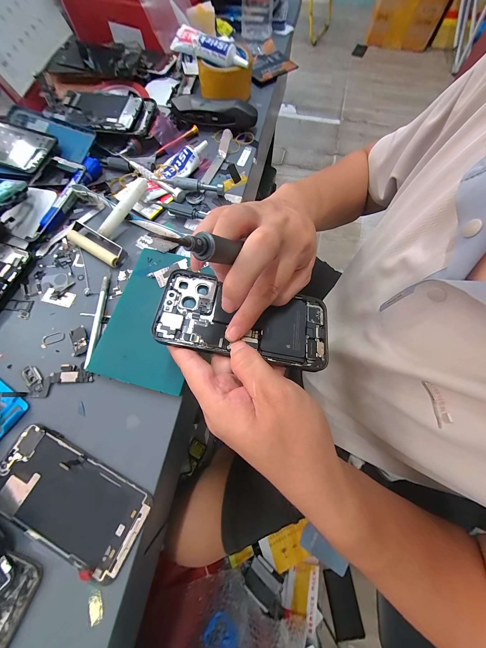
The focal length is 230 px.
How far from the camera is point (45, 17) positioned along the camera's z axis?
417 mm

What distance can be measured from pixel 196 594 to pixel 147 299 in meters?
0.737

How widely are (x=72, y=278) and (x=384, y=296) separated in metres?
0.381

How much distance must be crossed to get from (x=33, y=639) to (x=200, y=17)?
916 millimetres

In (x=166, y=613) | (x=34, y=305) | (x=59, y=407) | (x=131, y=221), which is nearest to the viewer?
(x=59, y=407)

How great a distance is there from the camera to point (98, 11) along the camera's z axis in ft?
1.502

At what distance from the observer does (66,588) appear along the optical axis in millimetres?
199

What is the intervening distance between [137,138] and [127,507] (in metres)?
0.489

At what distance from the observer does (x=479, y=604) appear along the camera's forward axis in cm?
17.2

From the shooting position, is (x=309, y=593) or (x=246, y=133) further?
(x=309, y=593)

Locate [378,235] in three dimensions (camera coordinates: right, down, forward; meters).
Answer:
(0.164, -0.107, 0.277)

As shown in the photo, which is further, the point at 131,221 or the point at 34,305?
the point at 131,221

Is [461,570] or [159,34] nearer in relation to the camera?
[461,570]

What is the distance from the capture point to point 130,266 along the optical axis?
0.312 meters

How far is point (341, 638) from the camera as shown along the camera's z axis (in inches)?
27.66

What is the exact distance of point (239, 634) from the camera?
49.3 cm

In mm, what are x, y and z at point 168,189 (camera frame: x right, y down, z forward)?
(-111, -202, 342)

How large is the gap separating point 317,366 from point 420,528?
17.0 cm

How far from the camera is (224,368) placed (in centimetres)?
19.6

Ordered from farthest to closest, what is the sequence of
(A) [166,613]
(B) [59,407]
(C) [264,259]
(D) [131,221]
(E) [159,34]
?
(A) [166,613] → (E) [159,34] → (D) [131,221] → (B) [59,407] → (C) [264,259]

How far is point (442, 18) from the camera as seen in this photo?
1.554 meters

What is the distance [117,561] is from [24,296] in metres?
0.314

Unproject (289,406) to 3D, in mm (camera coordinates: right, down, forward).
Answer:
(31, 55, 151)
